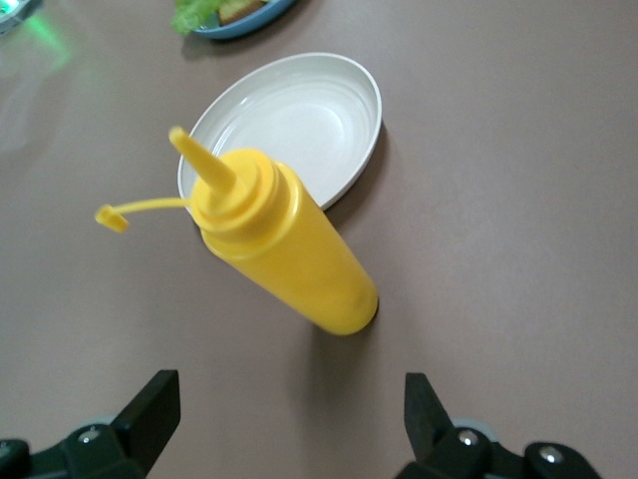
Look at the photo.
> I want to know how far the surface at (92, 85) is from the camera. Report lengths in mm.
Looks like 583 millimetres.
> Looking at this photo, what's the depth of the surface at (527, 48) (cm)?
Its depth is about 31.2 centimetres.
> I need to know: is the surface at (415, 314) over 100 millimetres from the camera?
yes
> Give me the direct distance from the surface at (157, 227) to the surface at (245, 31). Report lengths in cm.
Around 26.6 centimetres, point to point.
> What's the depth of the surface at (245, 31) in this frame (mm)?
468 millimetres.
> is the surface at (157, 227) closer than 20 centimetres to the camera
no
